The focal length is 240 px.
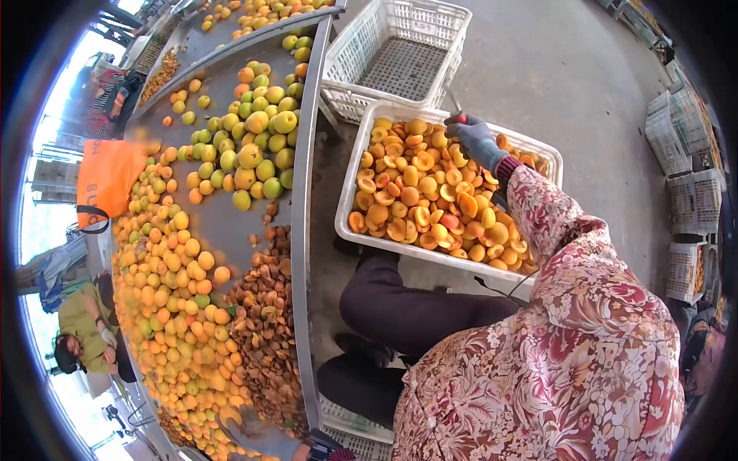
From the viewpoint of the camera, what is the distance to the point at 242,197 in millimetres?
398

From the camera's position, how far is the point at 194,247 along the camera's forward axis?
43.8 cm

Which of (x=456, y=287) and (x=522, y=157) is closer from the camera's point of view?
(x=522, y=157)

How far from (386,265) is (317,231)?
0.385 m

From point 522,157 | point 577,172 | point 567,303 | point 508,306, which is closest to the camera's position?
point 567,303

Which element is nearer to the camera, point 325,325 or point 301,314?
point 301,314

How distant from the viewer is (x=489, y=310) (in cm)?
34.8

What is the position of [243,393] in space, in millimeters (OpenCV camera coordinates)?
(-321, 353, 415)

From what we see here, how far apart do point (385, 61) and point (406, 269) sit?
82.1 centimetres

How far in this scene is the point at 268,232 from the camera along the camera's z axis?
40.1 centimetres

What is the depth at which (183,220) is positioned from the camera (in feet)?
1.411

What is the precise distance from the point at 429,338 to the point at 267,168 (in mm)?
413

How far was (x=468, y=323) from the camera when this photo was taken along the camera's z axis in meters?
0.351

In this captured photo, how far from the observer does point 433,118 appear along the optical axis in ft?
1.690

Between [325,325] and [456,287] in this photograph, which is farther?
[325,325]

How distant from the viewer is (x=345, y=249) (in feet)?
2.475

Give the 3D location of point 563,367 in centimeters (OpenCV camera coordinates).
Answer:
(13.1, 8.6, 11.1)

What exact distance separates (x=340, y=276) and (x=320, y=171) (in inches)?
14.60

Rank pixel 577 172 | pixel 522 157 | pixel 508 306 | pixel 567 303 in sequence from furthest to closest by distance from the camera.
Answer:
pixel 577 172, pixel 522 157, pixel 508 306, pixel 567 303

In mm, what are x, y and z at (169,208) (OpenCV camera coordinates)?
(-543, -97, 433)

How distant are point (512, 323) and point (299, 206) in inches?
12.89

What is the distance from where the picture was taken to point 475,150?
34.6 cm

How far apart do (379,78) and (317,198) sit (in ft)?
1.723
